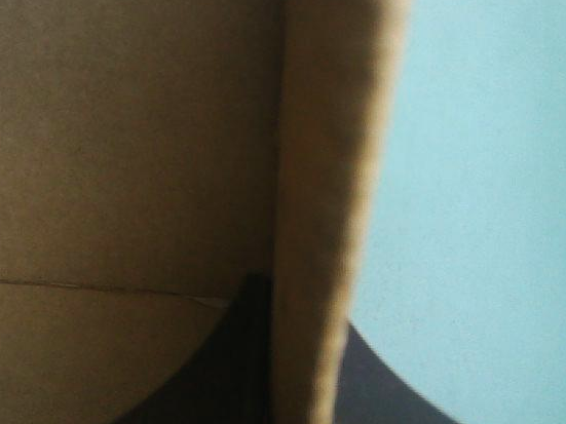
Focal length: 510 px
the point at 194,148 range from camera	16 centimeters
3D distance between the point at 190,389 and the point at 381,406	3 centimeters
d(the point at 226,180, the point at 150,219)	3 centimeters
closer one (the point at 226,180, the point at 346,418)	The point at 346,418
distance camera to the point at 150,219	16 centimeters
